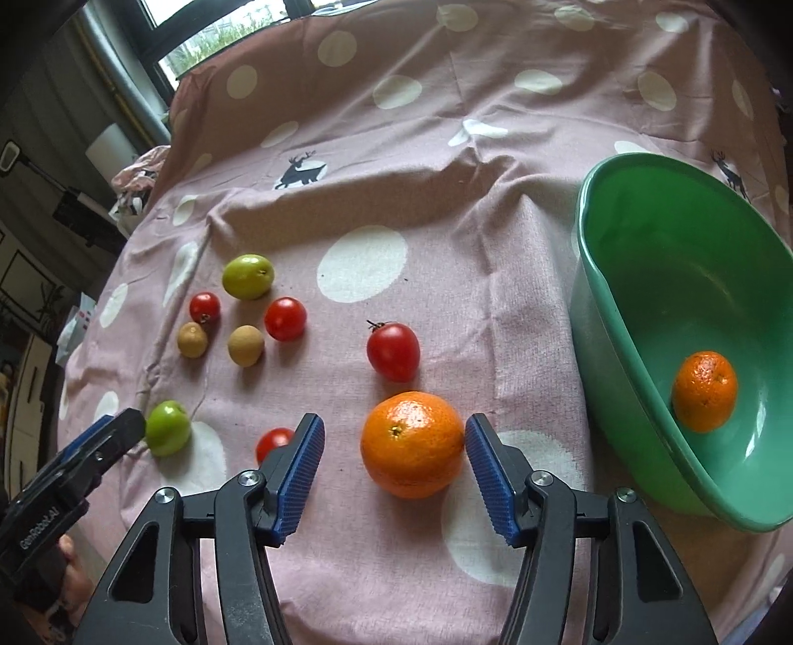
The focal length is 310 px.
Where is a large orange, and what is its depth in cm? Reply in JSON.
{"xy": [411, 444], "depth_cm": 10.7}
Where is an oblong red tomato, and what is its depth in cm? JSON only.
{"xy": [393, 351], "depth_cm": 15.0}
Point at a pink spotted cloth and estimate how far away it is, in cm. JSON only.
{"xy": [446, 164], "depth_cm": 19.5}
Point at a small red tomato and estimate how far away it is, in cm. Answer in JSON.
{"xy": [204, 308], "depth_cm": 20.4}
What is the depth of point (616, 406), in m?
0.083
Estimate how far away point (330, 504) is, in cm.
13.8
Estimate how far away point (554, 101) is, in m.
0.259
